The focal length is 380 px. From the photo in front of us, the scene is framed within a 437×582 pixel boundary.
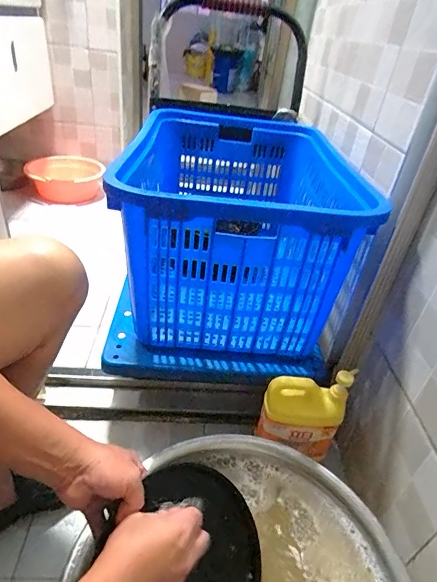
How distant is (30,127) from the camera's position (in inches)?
68.23

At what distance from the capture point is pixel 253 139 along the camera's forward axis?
1126mm

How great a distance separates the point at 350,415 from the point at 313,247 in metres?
0.366

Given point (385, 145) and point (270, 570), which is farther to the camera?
point (385, 145)

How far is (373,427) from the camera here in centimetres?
70.1

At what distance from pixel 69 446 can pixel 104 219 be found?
1.623 meters

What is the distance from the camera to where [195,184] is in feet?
3.756

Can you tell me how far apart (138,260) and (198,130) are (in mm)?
605

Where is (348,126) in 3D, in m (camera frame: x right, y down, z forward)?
(0.323, -0.410, 0.947)

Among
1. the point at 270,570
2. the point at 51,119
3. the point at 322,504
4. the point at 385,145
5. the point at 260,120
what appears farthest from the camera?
the point at 51,119

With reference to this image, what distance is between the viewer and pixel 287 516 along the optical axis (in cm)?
58.9

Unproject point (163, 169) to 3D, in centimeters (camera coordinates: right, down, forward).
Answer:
(-15.9, -34.8, 109.0)

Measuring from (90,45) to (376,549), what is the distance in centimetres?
185.2

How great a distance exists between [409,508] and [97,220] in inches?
67.79

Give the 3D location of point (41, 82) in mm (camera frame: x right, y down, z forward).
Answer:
(-771, -908, 1654)

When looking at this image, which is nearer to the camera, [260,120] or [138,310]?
[138,310]

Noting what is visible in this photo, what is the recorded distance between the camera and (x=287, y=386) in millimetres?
690

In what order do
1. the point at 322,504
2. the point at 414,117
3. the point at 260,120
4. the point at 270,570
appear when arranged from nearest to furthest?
the point at 270,570 → the point at 322,504 → the point at 414,117 → the point at 260,120

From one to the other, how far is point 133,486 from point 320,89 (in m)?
1.177

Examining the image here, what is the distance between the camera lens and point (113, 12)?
5.007 ft

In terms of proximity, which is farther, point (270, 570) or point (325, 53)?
point (325, 53)

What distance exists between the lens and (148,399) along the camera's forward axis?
0.866 meters

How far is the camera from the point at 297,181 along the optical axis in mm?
1049
